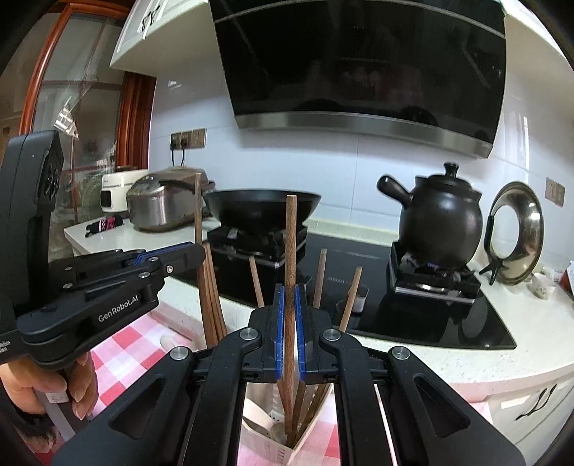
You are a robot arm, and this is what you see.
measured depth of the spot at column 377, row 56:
0.415 m.
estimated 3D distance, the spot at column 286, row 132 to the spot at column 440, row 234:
0.648 m.
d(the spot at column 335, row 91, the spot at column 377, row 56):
0.175 m.
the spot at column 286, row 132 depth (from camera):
0.777 m.
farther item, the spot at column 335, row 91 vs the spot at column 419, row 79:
The spot at column 335, row 91.
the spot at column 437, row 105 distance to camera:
0.443 m.
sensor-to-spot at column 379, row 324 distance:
0.319 m.
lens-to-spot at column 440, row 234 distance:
0.364 m.
